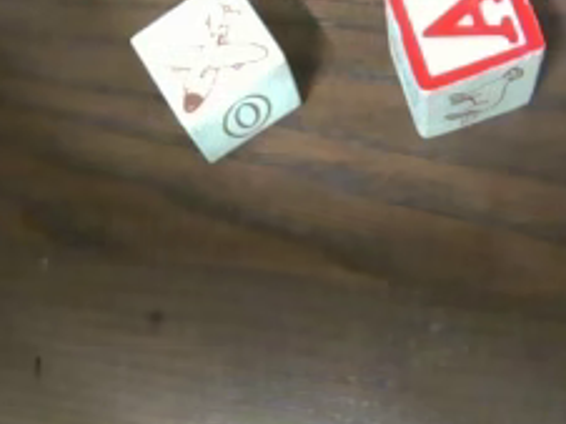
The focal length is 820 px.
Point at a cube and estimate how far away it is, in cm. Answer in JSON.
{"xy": [464, 26], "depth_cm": 18.5}
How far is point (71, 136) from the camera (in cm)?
24.1
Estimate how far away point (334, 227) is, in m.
0.217
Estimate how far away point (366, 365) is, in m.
0.210
